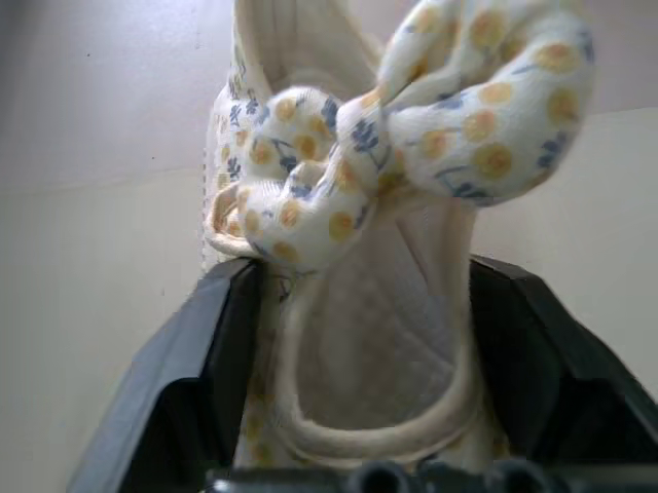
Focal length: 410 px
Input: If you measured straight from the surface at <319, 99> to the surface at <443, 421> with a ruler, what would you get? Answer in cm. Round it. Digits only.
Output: 7
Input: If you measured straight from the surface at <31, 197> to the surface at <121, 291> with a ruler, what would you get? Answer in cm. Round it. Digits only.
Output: 6
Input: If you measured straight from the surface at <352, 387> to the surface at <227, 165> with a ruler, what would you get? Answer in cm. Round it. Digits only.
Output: 6
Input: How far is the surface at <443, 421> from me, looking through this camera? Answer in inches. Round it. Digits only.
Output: 3
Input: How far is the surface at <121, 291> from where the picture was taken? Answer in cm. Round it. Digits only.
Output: 13
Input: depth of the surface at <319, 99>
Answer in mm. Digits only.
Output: 80
